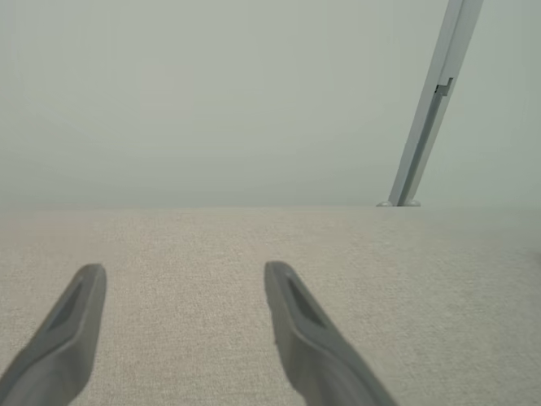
distance from camera to the surface at (342, 253) in cm? Answer in JSON. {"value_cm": 42.7}
From where the camera is, is the surface at (528, 246) the more distant one compared to the surface at (516, 20)? Answer in JSON. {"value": false}
I'm wondering how far the surface at (342, 253) is from the surface at (308, 2). In cm, please. Answer in JSON. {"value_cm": 49.2}
Tell me how far into the scene the surface at (23, 364) sits, measured from the camera. In cm, please. Answer in JSON. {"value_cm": 6.2}
Can you estimate how far the surface at (23, 364) is from the surface at (460, 271) in cm? Answer in JSON. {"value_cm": 43.3}
How far is the surface at (516, 20) from the surface at (311, 102) in cm? Answer in JSON. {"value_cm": 41.2}
Which is the far one, the surface at (460, 271) or the surface at (308, 2)? Answer in JSON. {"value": "surface at (308, 2)"}
Say the depth of the surface at (311, 102). In cm, please. Answer in JSON. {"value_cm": 80.3}
